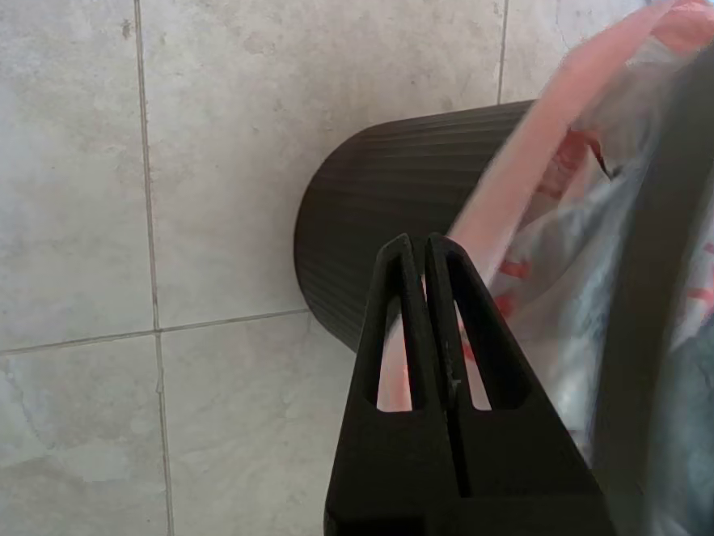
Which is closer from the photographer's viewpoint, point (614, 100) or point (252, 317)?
point (614, 100)

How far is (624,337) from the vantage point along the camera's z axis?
0.491ft

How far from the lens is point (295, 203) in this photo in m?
0.404

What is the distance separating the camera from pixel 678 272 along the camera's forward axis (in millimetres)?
141

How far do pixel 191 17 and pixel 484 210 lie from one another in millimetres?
272

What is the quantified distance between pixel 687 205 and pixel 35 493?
1.347ft

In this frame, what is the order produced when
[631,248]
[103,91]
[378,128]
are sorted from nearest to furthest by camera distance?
[631,248] < [103,91] < [378,128]

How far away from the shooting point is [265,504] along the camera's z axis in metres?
0.441

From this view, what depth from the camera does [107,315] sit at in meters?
0.358

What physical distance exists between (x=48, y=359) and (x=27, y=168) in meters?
0.121

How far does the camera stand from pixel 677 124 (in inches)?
6.06

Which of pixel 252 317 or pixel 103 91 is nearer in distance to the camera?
pixel 103 91

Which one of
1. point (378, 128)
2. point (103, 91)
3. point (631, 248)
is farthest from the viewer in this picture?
point (378, 128)

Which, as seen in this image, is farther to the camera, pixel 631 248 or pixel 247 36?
pixel 247 36

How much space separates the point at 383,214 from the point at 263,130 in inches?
5.43

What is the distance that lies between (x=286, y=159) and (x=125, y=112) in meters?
0.111

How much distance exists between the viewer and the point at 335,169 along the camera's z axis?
0.380 m

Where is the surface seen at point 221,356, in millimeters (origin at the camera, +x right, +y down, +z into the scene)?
(-102, 66, 399)

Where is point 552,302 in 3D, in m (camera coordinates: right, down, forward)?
(0.061, 0.011, 0.160)

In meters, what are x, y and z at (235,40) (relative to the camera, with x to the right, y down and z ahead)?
(-0.082, -0.156, 0.364)

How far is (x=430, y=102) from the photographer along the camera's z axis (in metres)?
0.442

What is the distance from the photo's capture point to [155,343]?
37.5 cm

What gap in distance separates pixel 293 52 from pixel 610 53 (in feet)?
0.851
